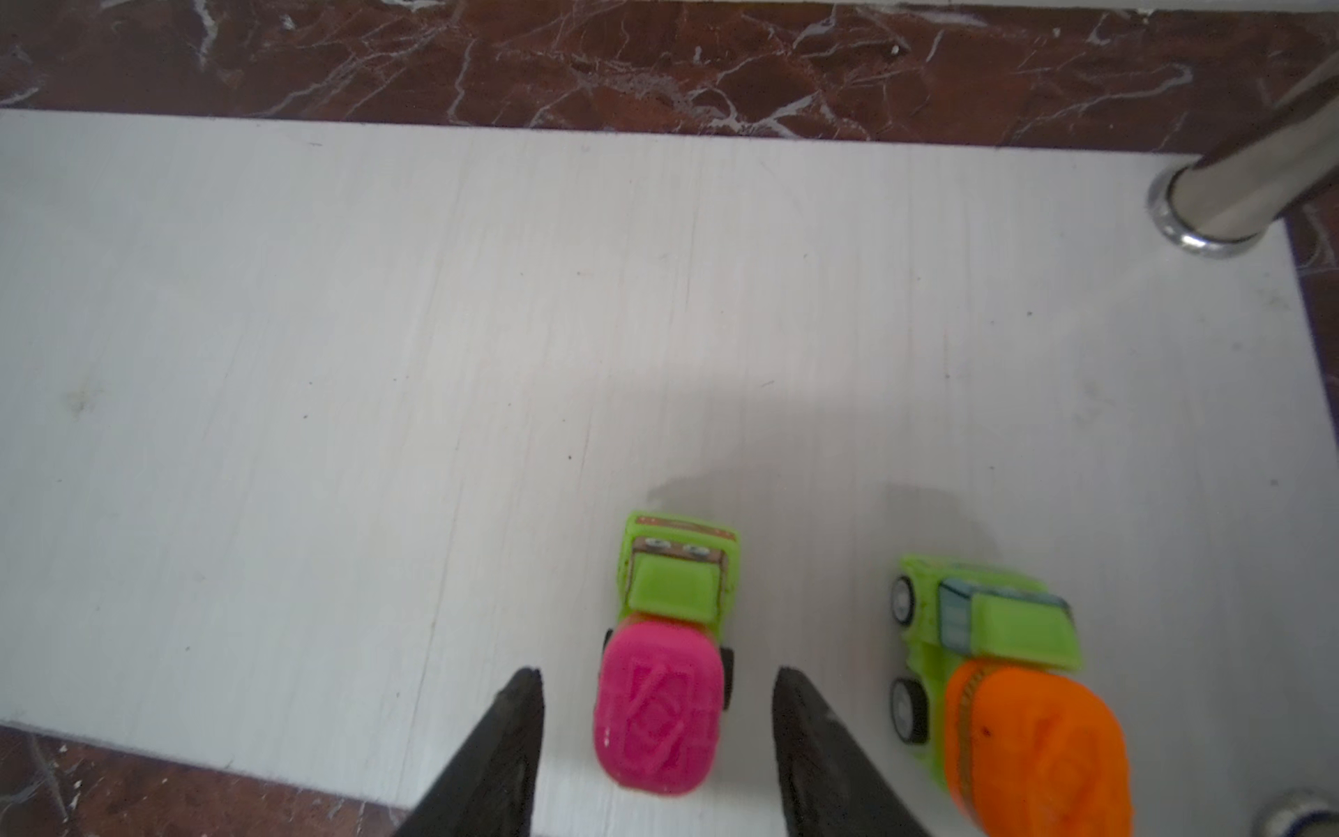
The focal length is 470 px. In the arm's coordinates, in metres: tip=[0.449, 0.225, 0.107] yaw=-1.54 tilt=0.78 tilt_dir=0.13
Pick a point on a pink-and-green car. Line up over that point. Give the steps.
Pink-and-green car: at (664, 682)
Spot straight below the gripper: (645, 690)
Gap right in the image ≈ 0.004 m
Gap up in the image ≈ 0.002 m
Image right, in the arm's axes = (cos(yaw), sin(yaw)) = (cos(-1.54), sin(-1.54)) = (0.031, -1.000)
Image up, in the arm's axes = (-sin(yaw), cos(yaw)) = (1.000, 0.031)
Move = gap right × image right + gap up × image up = 0.004 × (0.031, -1.000) + 0.002 × (1.000, 0.031) = (0.002, -0.004) m
Goal = tip + move = (0.449, 0.225) + (0.002, -0.004) = (0.451, 0.221) m
Length of the move = √(0.002² + (-0.004)²) = 0.004 m
Lined up to begin with (within 0.02 m)? 0.004 < 0.02, so yes
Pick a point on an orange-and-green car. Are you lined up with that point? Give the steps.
Orange-and-green car: at (1014, 689)
Spot straight below the gripper: (645, 690)
Gap right in the image ≈ 0.069 m
Gap up in the image ≈ 0.001 m
Image right, in the arm's axes = (cos(yaw), sin(yaw)) = (cos(-1.54), sin(-1.54)) = (0.031, -1.000)
Image up, in the arm's axes = (-sin(yaw), cos(yaw)) = (1.000, 0.031)
Move = gap right × image right + gap up × image up = 0.069 × (0.031, -1.000) + 0.001 × (1.000, 0.031) = (0.003, -0.069) m
Goal = tip + move = (0.449, 0.225) + (0.003, -0.069) = (0.452, 0.156) m
Length of the move = √(0.003² + (-0.069)²) = 0.069 m
Lined up (within 0.02 m)? 0.069 ≥ 0.02, so no
